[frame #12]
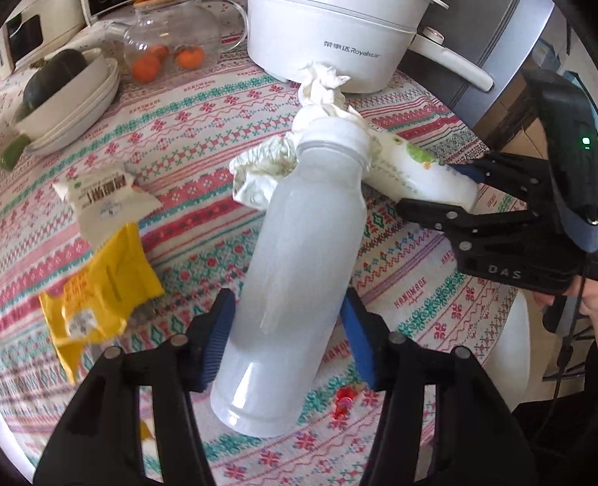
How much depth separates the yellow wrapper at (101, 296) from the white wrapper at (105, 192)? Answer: The gap is 0.032 m.
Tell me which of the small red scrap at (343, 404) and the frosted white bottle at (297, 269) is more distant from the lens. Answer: Looks like the small red scrap.
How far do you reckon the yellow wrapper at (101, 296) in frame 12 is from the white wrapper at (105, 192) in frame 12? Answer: That's roughly 0.080 m.
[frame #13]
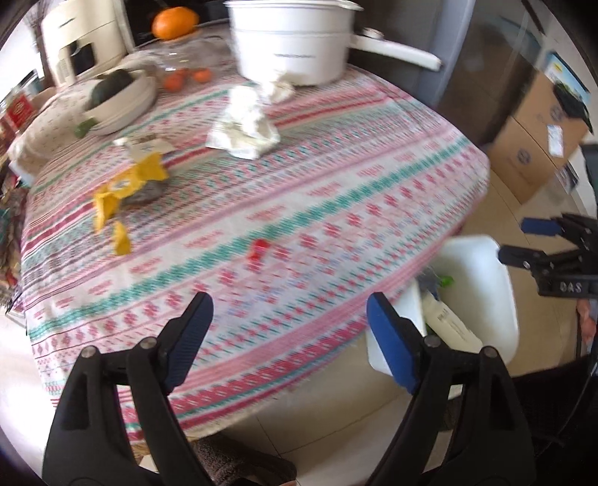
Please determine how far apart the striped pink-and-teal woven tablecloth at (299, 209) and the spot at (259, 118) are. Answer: It comes to 0.112 m.
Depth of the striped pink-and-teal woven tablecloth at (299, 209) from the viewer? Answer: Maybe 0.240 m.
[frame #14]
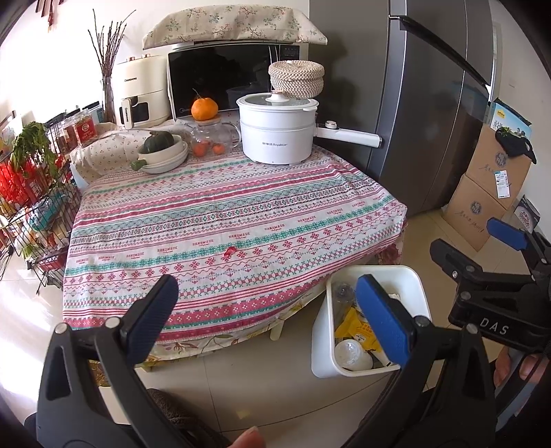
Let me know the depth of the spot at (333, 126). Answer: Maybe 0.550 m.
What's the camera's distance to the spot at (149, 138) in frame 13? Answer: Maybe 0.256 m.
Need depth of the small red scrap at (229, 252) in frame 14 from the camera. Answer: 0.362 m or so.
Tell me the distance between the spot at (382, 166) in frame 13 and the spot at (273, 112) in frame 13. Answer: Around 0.186 m, point to point.
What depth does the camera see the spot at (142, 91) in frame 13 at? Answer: Roughly 0.299 m from the viewpoint.
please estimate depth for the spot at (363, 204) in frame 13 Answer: Roughly 0.244 m.
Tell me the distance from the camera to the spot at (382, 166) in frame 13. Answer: Around 0.270 m.
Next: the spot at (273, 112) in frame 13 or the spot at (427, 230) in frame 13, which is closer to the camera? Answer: the spot at (427, 230) in frame 13
